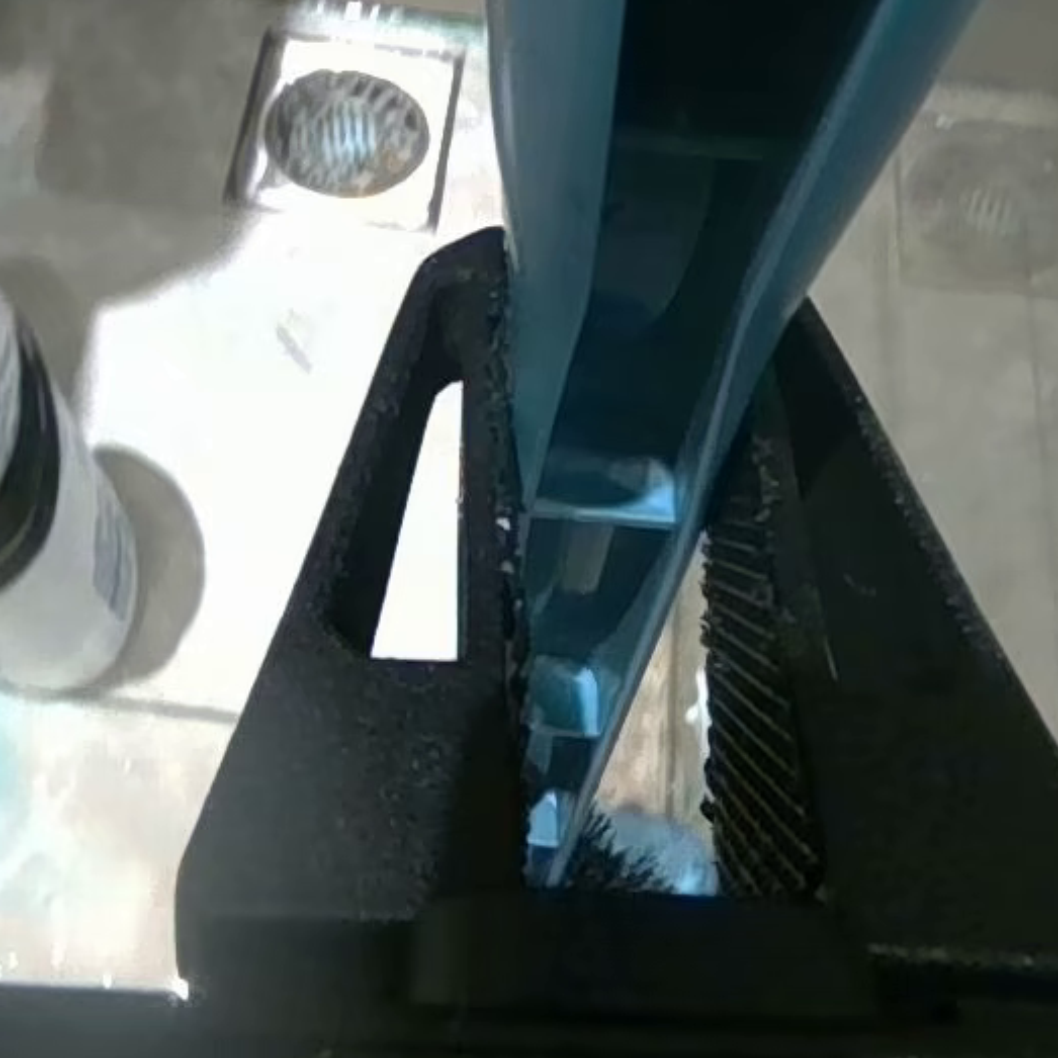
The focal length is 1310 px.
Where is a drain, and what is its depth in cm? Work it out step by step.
Pixel: (350, 134)
Endpoints: (263, 134), (431, 134)
Size in the image = 431 − 263 = 168 px
True size ≈ 8.2 cm
Depth = focal length × true size / size in the image = 1310 × 8.2 / 168 = 63.9 cm
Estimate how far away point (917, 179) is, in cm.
64.7
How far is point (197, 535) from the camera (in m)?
0.54
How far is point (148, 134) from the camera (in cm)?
62.7
